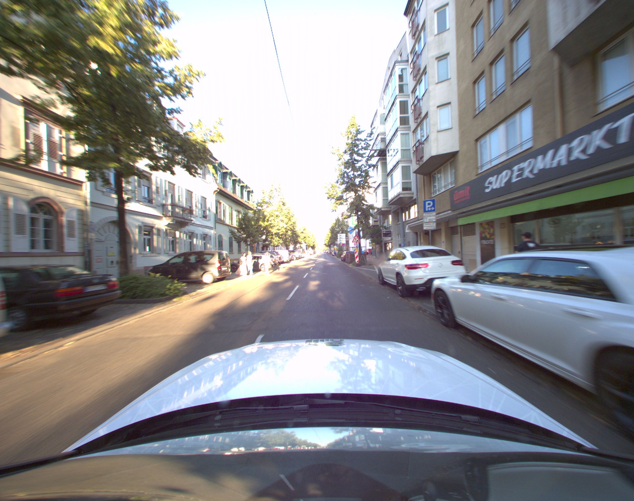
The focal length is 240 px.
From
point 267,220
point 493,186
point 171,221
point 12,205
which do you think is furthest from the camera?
point 267,220

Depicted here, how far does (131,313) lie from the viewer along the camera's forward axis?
6.61m

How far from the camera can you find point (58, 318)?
5.27 metres

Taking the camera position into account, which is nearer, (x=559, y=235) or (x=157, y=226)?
(x=559, y=235)

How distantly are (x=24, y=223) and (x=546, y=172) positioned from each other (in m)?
18.6

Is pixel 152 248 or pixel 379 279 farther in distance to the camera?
pixel 152 248

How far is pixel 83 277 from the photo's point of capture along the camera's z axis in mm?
5924

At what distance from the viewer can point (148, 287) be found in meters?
8.50

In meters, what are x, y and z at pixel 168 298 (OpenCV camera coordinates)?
(-5.38, 1.71, 8.32)

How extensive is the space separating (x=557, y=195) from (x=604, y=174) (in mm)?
986

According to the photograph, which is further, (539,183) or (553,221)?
(553,221)

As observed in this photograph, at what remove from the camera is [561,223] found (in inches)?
378

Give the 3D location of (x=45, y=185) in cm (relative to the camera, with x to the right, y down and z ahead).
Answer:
(-1216, -279, 1047)

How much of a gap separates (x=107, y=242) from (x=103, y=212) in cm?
174

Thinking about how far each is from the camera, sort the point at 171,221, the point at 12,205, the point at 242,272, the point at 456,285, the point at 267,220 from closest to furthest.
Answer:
the point at 456,285, the point at 12,205, the point at 242,272, the point at 171,221, the point at 267,220

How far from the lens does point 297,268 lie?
2180 centimetres

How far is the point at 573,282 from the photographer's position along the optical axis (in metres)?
2.33

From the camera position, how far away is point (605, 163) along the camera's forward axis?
17.3ft

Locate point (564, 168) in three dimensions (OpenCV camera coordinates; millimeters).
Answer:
(6206, -2033, 6067)

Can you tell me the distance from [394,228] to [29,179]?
2574 centimetres

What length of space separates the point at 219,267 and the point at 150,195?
9254 millimetres

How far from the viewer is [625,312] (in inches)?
75.8

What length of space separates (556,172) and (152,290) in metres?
12.8
